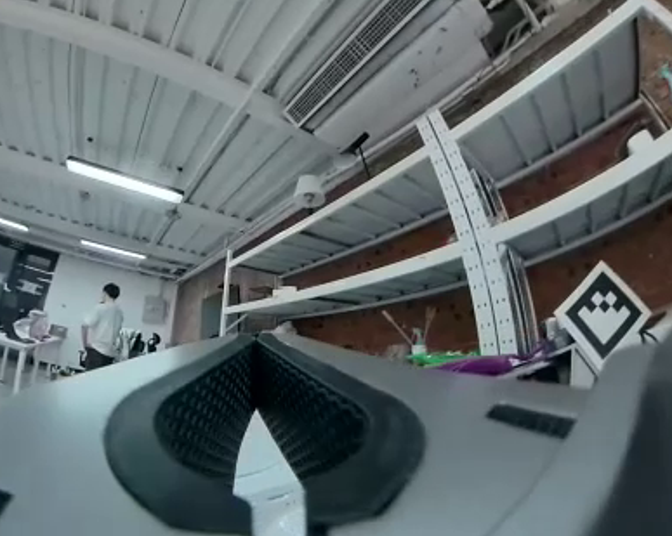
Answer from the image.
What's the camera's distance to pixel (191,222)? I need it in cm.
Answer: The camera sees pixel (191,222) at a depth of 366.2 centimeters.
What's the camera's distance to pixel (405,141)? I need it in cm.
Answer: The camera sees pixel (405,141) at a depth of 193.7 centimeters.
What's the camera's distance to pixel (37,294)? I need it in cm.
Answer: The camera sees pixel (37,294) at a depth of 333.4 centimeters.
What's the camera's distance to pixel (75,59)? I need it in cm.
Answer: The camera sees pixel (75,59) at a depth of 88.4 centimeters.
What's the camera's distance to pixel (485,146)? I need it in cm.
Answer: The camera sees pixel (485,146) at a depth of 109.7 centimeters.
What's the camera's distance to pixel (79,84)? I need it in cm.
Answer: The camera sees pixel (79,84) at a depth of 107.7 centimeters.
